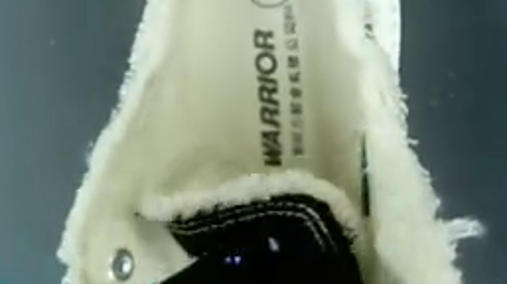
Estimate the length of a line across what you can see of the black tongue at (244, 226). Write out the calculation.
Real span ≈ 4.7 cm
Edge pixels: (168, 228), (340, 225)
Span in pixels = √((340 - 168)² + (228 - 225)²) = 172 px
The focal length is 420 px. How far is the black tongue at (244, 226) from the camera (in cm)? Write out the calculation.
Distance from the camera = focal length × real span / span in pixels = 420 × 4.7 / 172 = 11.5 cm
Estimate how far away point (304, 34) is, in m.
0.134
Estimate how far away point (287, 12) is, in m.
0.136
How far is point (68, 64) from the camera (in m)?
0.236
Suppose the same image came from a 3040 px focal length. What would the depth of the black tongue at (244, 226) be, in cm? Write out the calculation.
Distance from the camera = focal length × real span / span in pixels = 3040 × 4.7 / 172 = 83.1 cm
